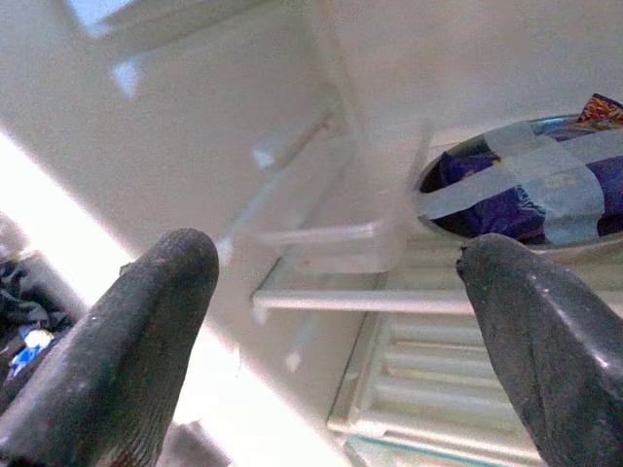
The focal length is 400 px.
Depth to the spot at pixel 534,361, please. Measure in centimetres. The spot at pixel 534,361 sits about 7.0 cm away.
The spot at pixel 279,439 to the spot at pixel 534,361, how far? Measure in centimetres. ~30.3 cm
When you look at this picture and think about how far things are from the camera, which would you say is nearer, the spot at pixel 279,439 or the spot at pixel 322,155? The spot at pixel 279,439 is the nearer one.
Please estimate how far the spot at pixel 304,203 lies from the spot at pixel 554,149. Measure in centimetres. About 19.3 cm.
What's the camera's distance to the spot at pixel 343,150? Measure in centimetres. Roughly 40.5 cm from the viewpoint.
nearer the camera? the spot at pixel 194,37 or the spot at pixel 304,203 It's the spot at pixel 194,37.
